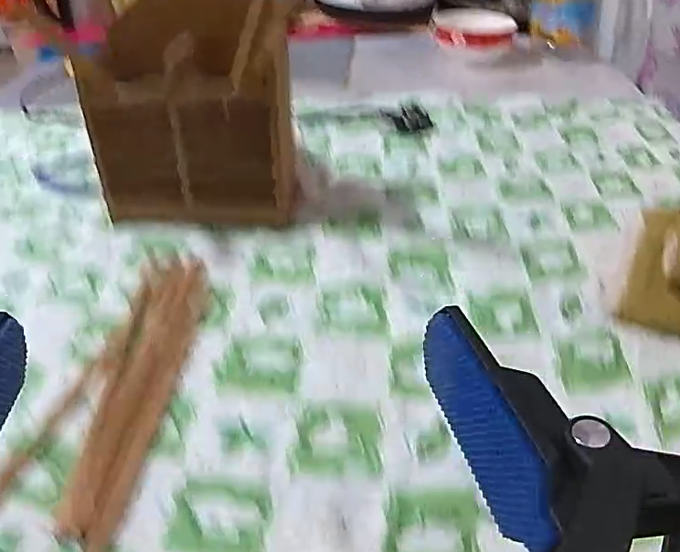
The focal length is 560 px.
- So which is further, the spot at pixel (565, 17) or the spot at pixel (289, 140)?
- The spot at pixel (565, 17)
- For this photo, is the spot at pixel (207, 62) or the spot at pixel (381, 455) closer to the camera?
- The spot at pixel (381, 455)
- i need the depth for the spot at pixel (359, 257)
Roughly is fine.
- 380 millimeters
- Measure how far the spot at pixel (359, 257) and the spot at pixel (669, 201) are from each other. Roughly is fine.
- 276 millimeters
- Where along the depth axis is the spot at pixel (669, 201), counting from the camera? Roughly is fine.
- 420 millimeters
